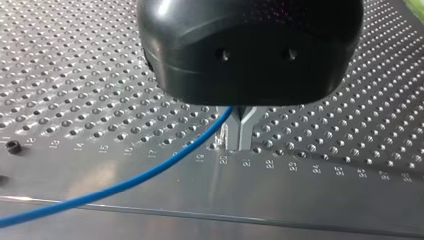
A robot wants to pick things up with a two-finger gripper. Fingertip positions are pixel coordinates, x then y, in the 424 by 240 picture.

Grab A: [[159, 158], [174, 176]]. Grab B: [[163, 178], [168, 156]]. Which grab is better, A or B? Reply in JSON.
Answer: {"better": "A", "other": "slips"}

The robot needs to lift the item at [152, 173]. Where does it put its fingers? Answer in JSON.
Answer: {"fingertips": [[138, 163], [228, 138]]}

